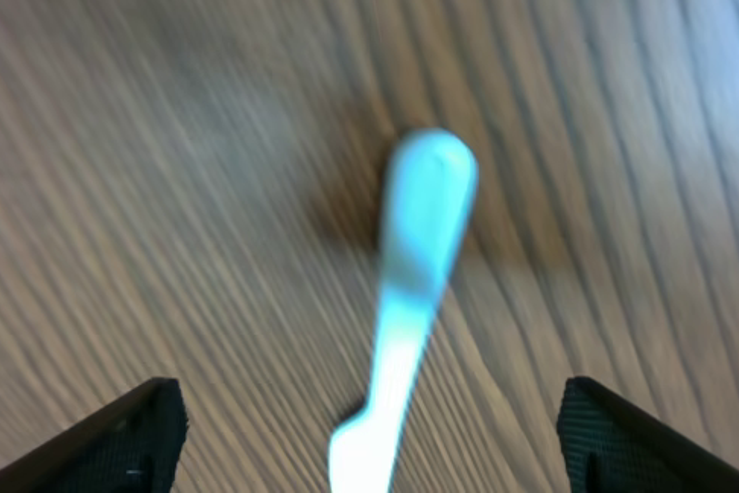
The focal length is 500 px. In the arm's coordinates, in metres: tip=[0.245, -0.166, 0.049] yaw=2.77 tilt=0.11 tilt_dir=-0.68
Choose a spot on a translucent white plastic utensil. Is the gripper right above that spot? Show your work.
Translucent white plastic utensil: at (432, 174)
Where the gripper would land: (386, 264)
Offset right in the image ≈ 0.013 m
Offset up in the image ≈ 0.028 m
Image right, in the arm's axes = (cos(yaw), sin(yaw)) = (cos(2.77), sin(2.77)) = (-0.932, 0.363)
Image up, in the arm's axes = (-sin(yaw), cos(yaw)) = (-0.363, -0.932)
Move = offset right × image right + offset up × image up = 0.013 × (-0.932, 0.363) + 0.028 × (-0.363, -0.932) = (-0.022, -0.021) m
New position = tip + move = (0.245, -0.166) + (-0.022, -0.021) = (0.223, -0.187) m
Length of the move = √((-0.022)² + (-0.021)²) = 0.030 m
Lined up (within 0.02 m)? 0.030 ≥ 0.02, so no
